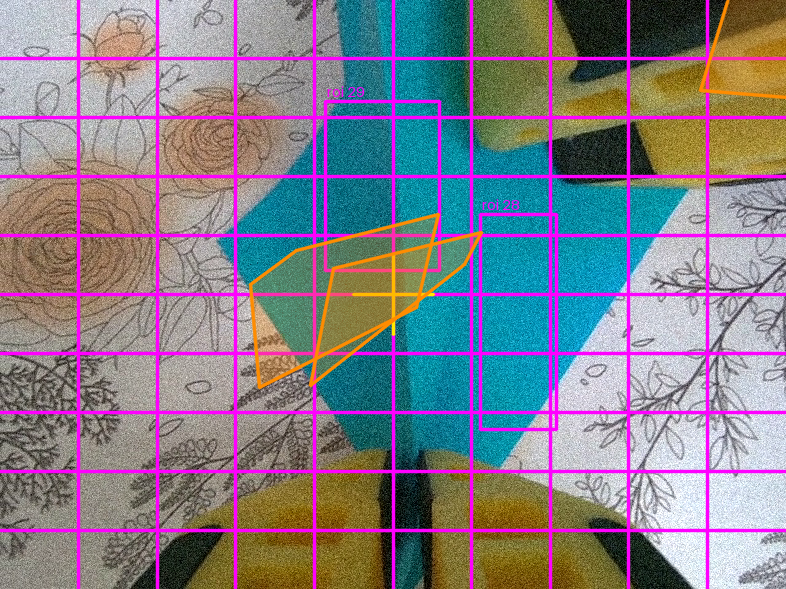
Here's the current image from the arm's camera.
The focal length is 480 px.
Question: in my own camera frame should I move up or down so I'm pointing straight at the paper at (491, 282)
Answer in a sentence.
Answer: In the camera picture, the jaws need to travel toward the paper at (491, 282) by going up.

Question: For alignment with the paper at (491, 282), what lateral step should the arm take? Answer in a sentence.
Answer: The horizontal offset in the image from the tool tip to the paper at (491, 282) is 0.020 m right.

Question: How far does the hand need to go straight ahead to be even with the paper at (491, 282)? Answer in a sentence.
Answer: Depth-wise, along the approach, the paper at (491, 282) lies in front of the fingers by 0.034 m.

